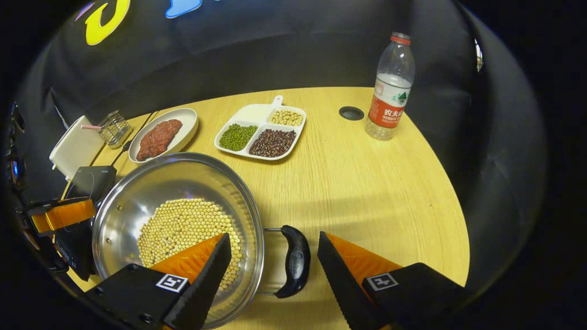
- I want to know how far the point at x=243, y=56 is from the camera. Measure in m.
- 0.391 m.
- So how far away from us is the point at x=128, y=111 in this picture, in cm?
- 47.5 cm.
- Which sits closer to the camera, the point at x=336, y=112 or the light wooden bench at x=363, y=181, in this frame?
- The light wooden bench at x=363, y=181.
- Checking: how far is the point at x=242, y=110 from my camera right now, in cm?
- 38.8 cm.
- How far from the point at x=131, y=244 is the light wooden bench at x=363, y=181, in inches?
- 15.3 in.
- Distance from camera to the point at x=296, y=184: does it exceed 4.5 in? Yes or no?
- Yes.
